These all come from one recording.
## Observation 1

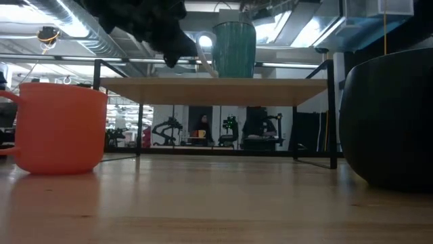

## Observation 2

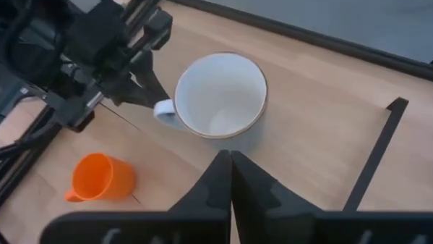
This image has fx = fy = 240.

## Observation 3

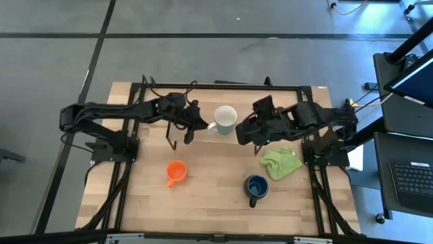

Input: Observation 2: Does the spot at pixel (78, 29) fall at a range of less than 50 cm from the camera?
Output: yep
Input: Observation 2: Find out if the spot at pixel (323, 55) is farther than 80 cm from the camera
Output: nope
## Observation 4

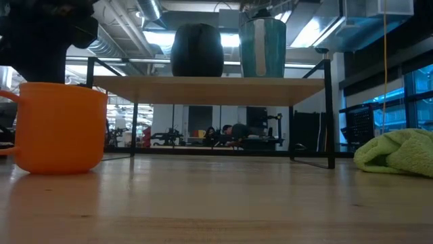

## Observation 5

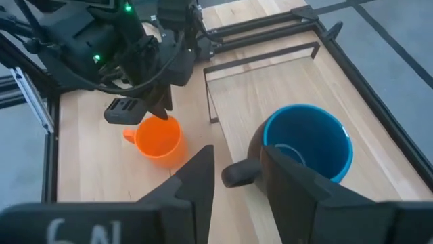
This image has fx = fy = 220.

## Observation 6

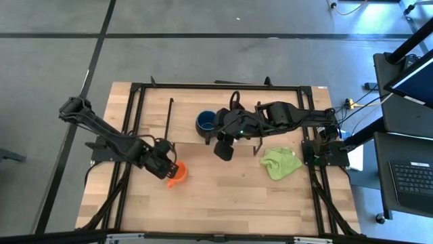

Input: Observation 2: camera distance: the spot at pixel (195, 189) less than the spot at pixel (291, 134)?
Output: yep
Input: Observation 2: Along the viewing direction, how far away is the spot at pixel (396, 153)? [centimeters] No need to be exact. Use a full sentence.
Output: The photo places the spot at pixel (396, 153) at a depth of 41 cm.
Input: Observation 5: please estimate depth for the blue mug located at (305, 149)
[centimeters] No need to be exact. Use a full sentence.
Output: The blue mug located at (305, 149) has a depth from the camera of 27 cm.
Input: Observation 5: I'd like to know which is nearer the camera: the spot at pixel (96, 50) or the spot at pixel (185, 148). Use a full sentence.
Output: Of the spot at pixel (96, 50) and the spot at pixel (185, 148), the one in front from the camera's view is the spot at pixel (96, 50).
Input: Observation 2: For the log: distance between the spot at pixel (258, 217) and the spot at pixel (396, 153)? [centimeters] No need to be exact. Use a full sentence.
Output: Between the spot at pixel (258, 217) and the spot at pixel (396, 153), the distance is 46 cm.
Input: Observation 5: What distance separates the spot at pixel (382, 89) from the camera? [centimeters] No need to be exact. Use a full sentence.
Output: The distance between the lens and the spot at pixel (382, 89) is 150 cm.
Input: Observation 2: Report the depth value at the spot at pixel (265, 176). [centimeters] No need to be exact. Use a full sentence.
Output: The photo places the spot at pixel (265, 176) at a depth of 8 cm.
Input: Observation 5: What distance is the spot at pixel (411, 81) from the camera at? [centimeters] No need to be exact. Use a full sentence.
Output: Looking through the camera, the spot at pixel (411, 81) is about 152 cm away.
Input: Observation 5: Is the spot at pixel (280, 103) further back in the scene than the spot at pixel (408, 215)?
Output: yep
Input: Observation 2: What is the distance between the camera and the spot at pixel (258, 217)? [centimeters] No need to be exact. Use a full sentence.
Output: In camera coordinates, the spot at pixel (258, 217) has a depth of 6 cm.
